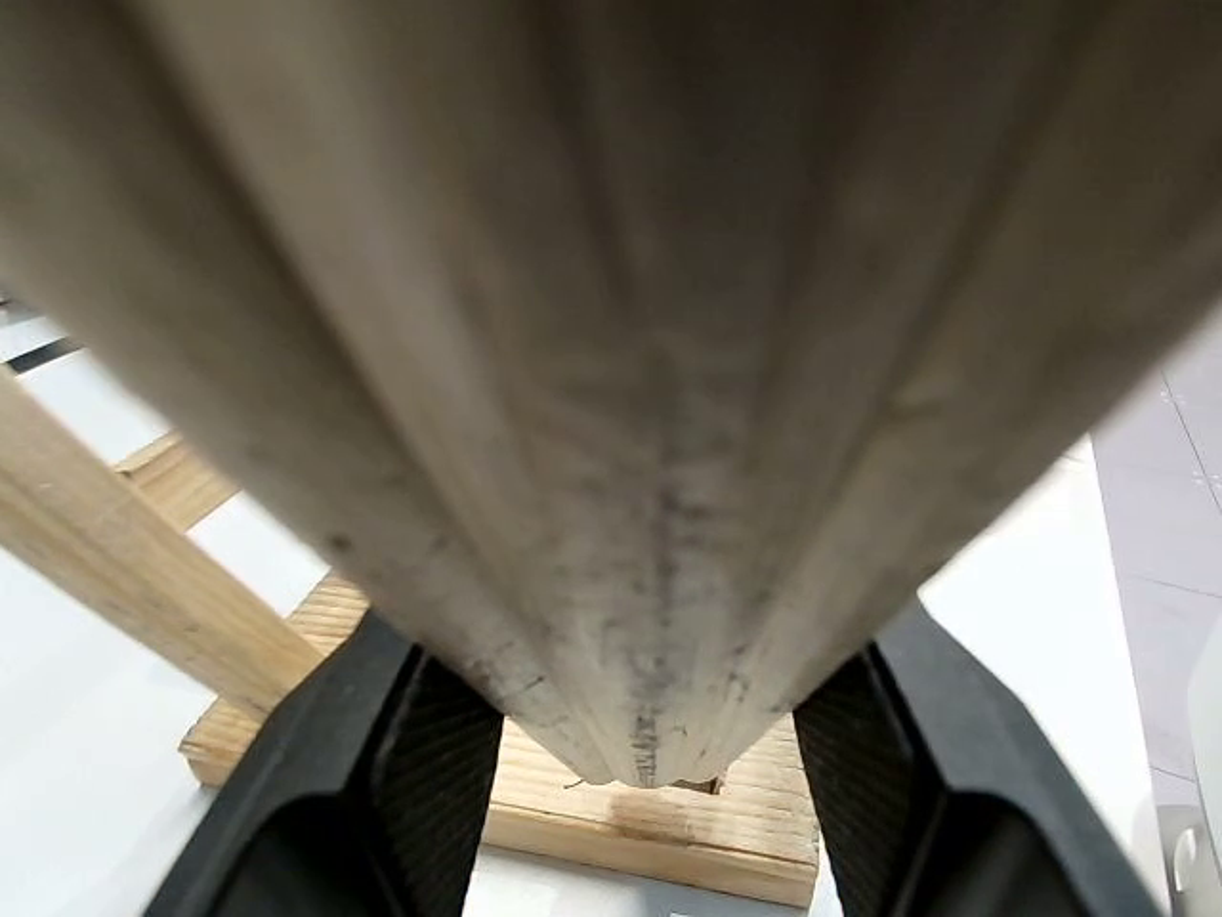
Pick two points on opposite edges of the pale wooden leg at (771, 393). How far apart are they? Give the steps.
Actual span ~ 6.7 cm
Opposite edges: (136, 393), (1129, 393)
Span in pixels = 1129 - 136 = 993 px
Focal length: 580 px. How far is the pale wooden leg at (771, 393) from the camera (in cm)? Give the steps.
Distance from the camera = focal length * actual span / span in pixels = 580 * 6.7 / 993 = 3.9 cm
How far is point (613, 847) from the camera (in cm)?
18.5
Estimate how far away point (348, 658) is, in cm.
6.4
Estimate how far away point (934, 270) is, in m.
0.033
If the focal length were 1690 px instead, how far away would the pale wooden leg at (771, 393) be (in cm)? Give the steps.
Distance from the camera = focal length * actual span / span in pixels = 1690 * 6.7 / 993 = 11.4 cm
